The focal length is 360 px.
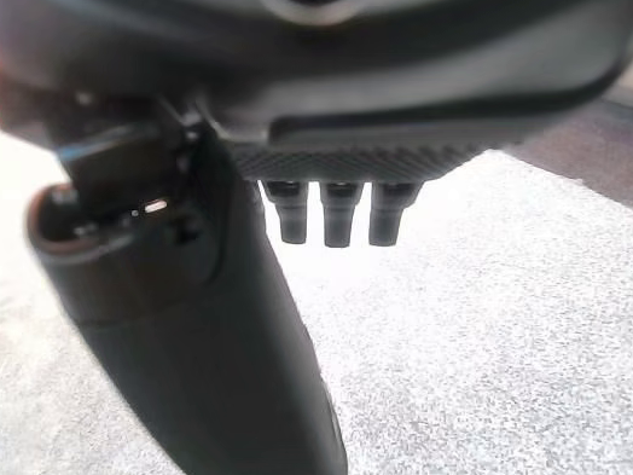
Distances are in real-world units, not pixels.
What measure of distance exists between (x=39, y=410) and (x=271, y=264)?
73.5cm

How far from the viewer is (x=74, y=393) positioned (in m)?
0.57

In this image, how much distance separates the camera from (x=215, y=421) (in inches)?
2.67

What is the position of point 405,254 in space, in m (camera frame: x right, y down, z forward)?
(0.139, 0.028, 0.573)

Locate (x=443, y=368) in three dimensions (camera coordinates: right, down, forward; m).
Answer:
(0.153, 0.158, 0.427)

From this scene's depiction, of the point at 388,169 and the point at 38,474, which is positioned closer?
the point at 388,169

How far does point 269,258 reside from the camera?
0.07 meters

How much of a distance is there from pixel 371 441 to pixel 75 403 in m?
0.48

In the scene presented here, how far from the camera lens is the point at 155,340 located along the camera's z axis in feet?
0.20

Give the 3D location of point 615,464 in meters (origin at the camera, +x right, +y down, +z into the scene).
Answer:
(0.270, 0.205, 0.312)

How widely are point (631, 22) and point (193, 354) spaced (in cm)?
8.1

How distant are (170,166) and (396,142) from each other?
36 millimetres

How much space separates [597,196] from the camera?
1.749 ft

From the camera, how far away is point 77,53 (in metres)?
0.05

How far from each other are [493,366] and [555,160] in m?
0.39

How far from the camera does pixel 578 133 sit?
0.64 meters

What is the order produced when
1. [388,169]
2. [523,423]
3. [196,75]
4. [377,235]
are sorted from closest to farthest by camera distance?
[196,75], [388,169], [377,235], [523,423]

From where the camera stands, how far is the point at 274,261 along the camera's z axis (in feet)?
0.23

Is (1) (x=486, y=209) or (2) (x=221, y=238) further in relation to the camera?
(1) (x=486, y=209)

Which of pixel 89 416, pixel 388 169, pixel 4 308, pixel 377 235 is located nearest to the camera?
pixel 388 169

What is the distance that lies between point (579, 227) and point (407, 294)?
246 mm

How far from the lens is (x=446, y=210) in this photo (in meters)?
0.61

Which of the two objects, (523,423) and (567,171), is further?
(567,171)
